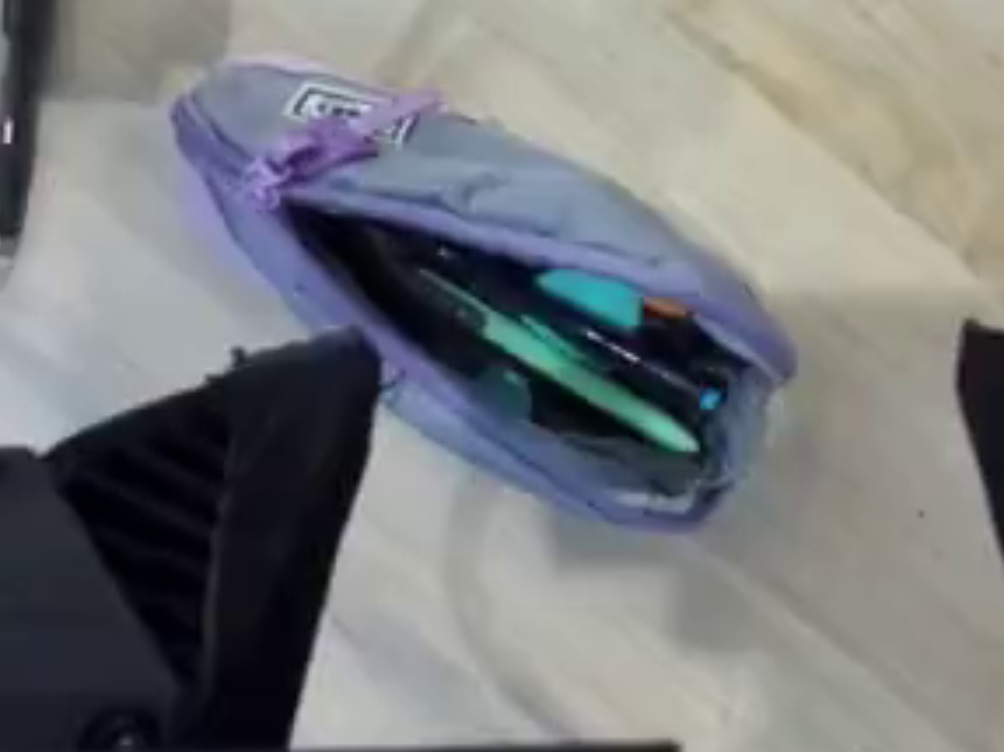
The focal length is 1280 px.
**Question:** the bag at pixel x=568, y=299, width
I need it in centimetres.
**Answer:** 8.9 centimetres.

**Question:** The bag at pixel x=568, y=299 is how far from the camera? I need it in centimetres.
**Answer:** 43.4 centimetres.

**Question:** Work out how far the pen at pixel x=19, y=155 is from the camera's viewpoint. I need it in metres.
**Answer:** 0.463 metres.

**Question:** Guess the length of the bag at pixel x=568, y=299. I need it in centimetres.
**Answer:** 21.3 centimetres.

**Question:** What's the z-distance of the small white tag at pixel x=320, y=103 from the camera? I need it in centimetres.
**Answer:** 41.1 centimetres.

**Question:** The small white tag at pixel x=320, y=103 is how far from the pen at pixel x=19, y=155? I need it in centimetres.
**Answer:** 13.4 centimetres.

